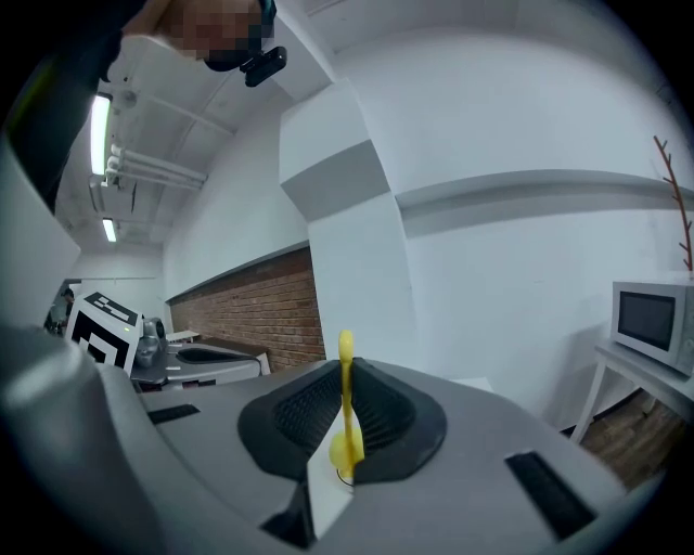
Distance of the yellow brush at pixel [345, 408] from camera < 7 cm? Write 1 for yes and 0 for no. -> 0
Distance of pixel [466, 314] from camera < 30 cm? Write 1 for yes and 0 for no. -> 0
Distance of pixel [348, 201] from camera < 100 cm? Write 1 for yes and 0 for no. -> 1
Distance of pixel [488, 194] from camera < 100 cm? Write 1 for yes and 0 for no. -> 1
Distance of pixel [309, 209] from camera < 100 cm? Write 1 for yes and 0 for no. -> 1
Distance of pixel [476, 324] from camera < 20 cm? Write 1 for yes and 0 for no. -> 0
